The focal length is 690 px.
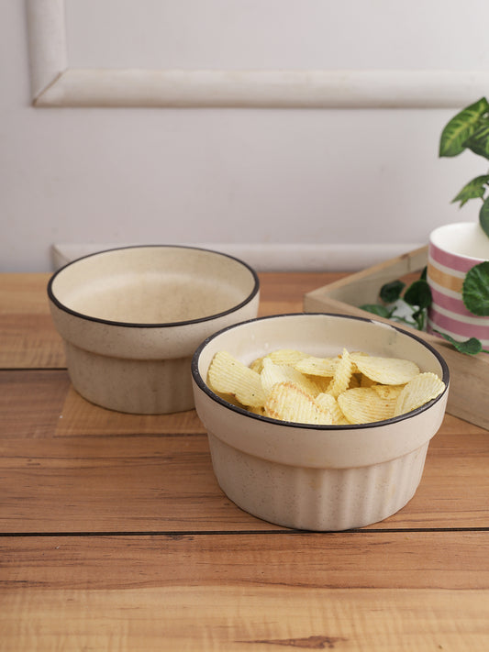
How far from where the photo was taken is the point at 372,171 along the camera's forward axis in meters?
1.01

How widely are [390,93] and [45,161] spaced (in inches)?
19.6

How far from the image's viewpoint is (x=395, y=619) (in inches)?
16.5

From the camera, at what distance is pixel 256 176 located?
3.31ft

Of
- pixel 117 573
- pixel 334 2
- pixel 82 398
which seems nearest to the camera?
pixel 117 573

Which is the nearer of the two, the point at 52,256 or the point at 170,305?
the point at 170,305

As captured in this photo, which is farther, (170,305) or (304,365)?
(170,305)

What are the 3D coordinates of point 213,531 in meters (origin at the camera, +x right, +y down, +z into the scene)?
(-0.02, 0.15, 0.49)

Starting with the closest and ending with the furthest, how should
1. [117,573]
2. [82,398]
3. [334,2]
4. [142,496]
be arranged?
[117,573]
[142,496]
[82,398]
[334,2]

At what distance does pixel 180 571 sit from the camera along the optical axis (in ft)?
1.49

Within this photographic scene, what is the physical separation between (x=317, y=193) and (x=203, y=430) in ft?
1.67

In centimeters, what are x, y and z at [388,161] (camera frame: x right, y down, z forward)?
(21, -24, 100)

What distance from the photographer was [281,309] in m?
0.89

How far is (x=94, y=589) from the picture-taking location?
0.44 metres

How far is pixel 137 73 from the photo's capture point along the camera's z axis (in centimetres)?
93

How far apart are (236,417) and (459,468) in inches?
8.8

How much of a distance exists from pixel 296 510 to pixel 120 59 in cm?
69

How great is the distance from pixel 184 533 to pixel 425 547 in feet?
0.55

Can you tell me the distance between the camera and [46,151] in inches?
38.8

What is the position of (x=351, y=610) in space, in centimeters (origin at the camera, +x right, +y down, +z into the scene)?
(7, 18, 43)

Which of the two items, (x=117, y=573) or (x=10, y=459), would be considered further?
(x=10, y=459)

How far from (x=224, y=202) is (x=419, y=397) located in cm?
61

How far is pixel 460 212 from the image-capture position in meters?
1.04
